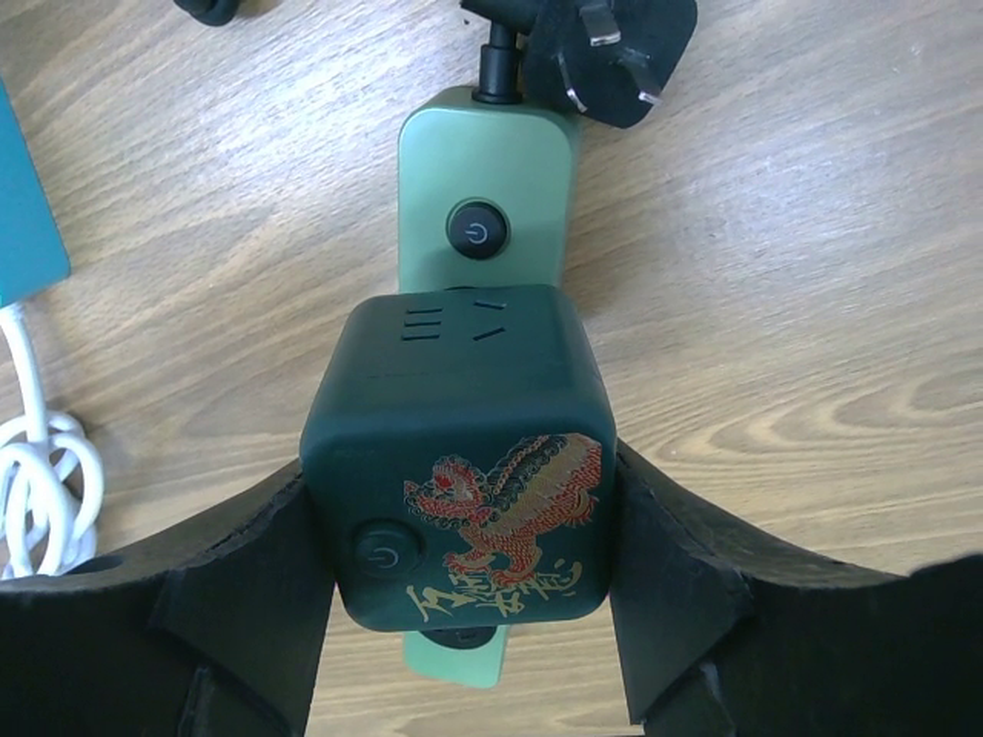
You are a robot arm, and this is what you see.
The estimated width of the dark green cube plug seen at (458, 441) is 5.5 cm.
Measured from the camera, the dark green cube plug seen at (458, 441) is 10.3 cm away.
